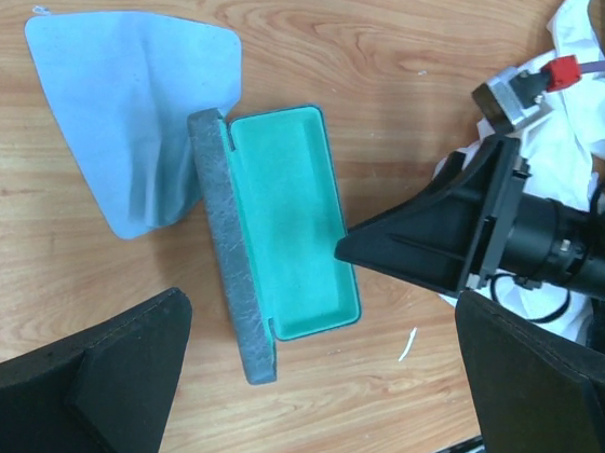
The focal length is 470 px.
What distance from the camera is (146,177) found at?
30.4 cm

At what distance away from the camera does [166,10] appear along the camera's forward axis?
0.311 meters

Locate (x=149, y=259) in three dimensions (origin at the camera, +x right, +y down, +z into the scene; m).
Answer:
(-0.099, 0.022, 0.308)

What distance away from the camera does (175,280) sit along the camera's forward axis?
0.316 meters

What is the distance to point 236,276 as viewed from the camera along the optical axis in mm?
257

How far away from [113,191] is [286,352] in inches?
6.66

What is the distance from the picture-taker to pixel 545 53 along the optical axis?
0.491 m

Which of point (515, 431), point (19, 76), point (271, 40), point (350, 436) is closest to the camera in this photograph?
point (515, 431)

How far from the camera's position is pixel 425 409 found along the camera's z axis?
42.1 cm

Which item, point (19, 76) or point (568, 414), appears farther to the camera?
point (19, 76)

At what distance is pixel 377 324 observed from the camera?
39.5 centimetres

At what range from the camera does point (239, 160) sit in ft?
1.067

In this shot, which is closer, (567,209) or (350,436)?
(567,209)

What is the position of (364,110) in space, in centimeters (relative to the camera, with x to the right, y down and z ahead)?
(5.1, -9.5, 38.5)

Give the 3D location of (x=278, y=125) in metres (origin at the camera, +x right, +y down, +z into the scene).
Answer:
(-0.017, -0.071, 0.330)

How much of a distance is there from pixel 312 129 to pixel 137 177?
0.399 ft

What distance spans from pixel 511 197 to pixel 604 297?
0.106m

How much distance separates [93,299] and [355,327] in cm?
20.1

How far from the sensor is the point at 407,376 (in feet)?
1.350

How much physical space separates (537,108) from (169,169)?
0.249 meters

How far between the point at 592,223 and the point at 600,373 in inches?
9.96

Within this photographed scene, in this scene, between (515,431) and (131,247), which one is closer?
(515,431)

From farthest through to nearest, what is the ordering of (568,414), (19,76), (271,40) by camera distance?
(271,40), (19,76), (568,414)
